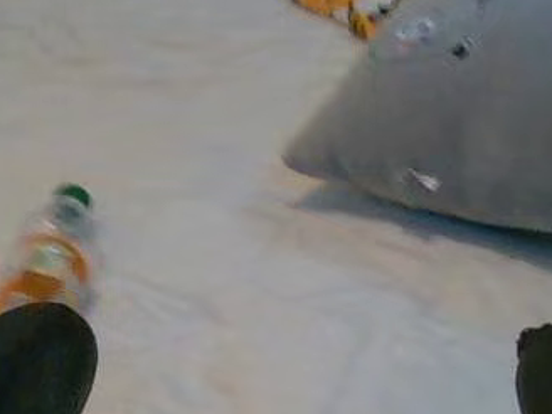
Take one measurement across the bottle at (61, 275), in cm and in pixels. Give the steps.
True size ~ 5.4 cm
Edges: (13, 251), (88, 289)
Apparent size = sqrt((88 - 13)**2 + (289 - 251)**2) = 84 px
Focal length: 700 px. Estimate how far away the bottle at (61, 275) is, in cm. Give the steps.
Distance from the camera = focal length * true size / apparent size = 700 * 5.4 / 84 = 45.0 cm
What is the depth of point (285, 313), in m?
0.433
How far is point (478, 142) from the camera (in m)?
0.399
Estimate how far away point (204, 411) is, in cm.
38.5
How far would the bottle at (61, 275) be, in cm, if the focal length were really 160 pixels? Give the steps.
Distance from the camera = focal length * true size / apparent size = 160 * 5.4 / 84 = 10.3 cm
